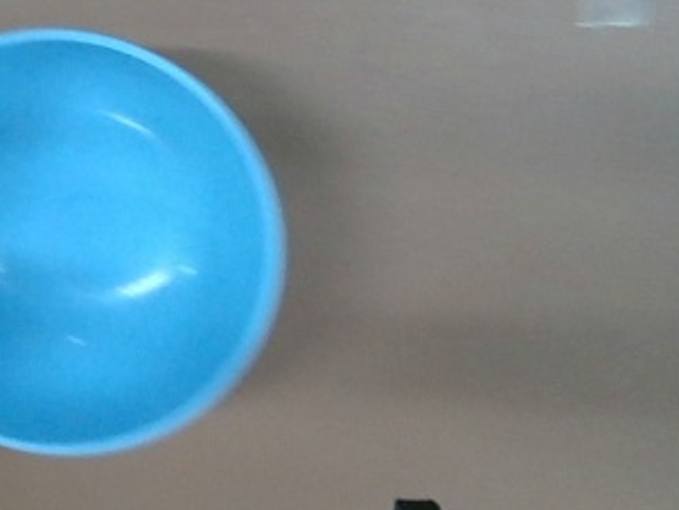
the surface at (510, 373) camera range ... 351 millimetres
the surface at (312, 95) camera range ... 309 millimetres
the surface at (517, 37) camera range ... 313 millimetres
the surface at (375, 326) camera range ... 337 millimetres
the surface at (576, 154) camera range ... 329 millimetres
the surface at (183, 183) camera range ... 302 millimetres
